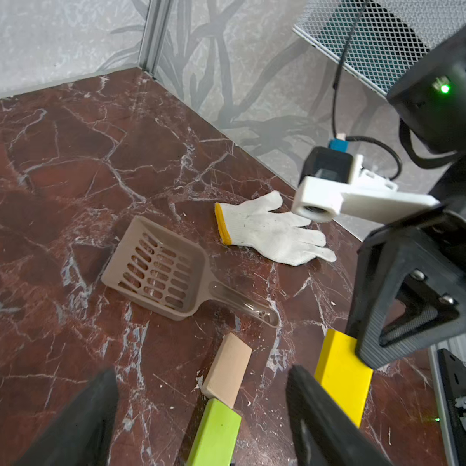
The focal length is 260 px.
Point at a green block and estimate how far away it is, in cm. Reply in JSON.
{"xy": [213, 449], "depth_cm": 20.9}
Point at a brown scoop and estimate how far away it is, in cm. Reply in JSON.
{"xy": [158, 270], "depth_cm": 29.7}
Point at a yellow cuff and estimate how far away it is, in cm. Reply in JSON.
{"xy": [225, 238], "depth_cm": 35.9}
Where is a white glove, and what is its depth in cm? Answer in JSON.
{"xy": [249, 225], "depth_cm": 39.5}
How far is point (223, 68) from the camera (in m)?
0.565
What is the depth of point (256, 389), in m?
0.268
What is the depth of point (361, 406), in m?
0.169
